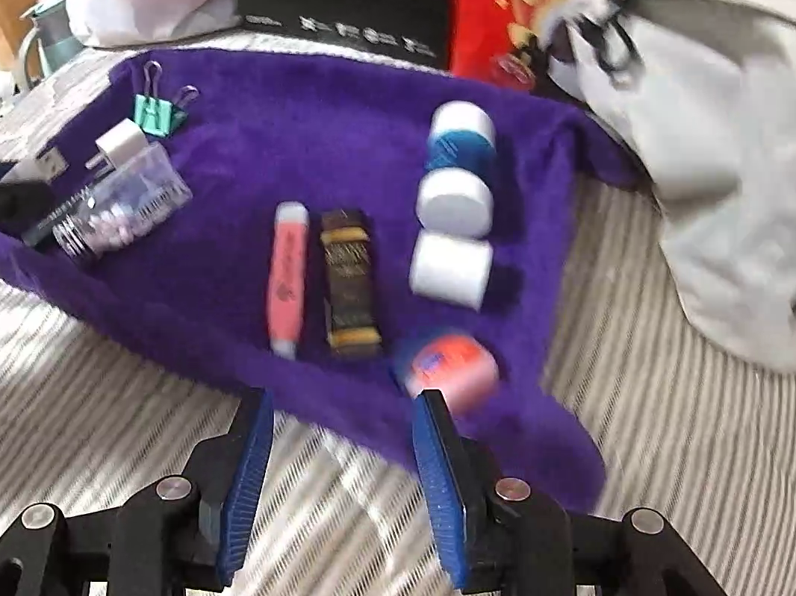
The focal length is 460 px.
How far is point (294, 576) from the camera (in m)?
0.15
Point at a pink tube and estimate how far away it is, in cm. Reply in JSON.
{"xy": [288, 289], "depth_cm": 20.9}
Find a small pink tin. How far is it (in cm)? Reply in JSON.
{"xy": [449, 363], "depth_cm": 16.6}
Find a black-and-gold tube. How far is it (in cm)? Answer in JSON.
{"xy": [348, 292], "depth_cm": 20.8}
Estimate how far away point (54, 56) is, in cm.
47.5
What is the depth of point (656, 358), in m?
0.19
